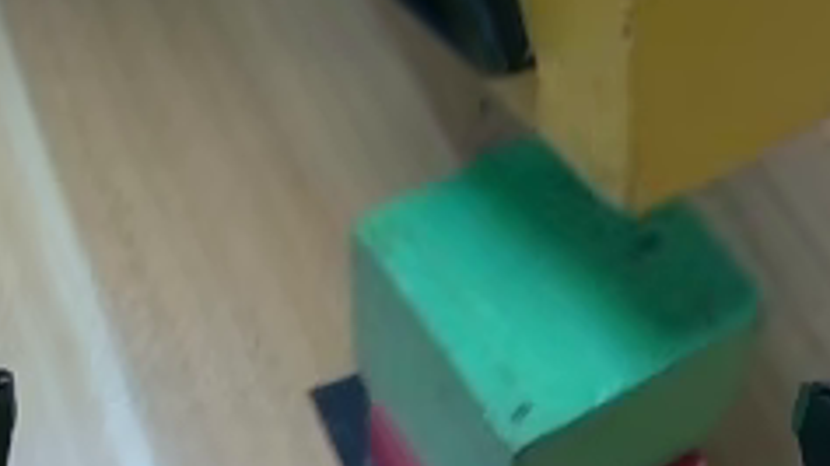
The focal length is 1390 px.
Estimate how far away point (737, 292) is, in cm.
18.2
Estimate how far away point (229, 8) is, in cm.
31.2
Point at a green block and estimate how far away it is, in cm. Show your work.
Pixel: (555, 341)
Edge pixels: (394, 413), (704, 228)
Size in the image = sqrt((704 - 394)**2 + (413 - 228)**2) = 361 px
Actual size ~ 5.1 cm
Distance from the camera = focal length * actual size / size in the image = 1390 * 5.1 / 361 = 19.6 cm
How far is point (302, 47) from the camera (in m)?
0.306
